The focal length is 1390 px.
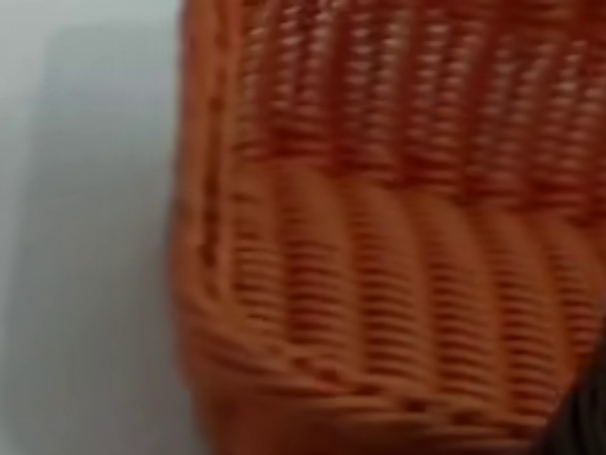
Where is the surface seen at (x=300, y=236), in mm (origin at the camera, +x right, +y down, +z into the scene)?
(-1, 3, 460)

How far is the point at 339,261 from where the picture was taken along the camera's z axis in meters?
0.454

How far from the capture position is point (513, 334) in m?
0.458

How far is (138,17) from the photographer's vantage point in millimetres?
523

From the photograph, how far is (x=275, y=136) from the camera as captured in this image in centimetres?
49.6

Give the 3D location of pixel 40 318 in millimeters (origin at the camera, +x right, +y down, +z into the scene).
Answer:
(-78, 27, 414)

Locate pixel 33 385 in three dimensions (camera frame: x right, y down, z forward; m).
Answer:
(-0.077, 0.045, 0.397)

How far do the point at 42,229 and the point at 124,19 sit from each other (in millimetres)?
112

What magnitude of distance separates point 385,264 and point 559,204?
0.310 feet

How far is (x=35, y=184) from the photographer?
45.1 centimetres

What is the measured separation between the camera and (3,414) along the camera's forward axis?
15.23 inches

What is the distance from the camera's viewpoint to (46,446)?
385 millimetres

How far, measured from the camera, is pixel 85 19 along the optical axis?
0.512m

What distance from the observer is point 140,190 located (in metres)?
0.465
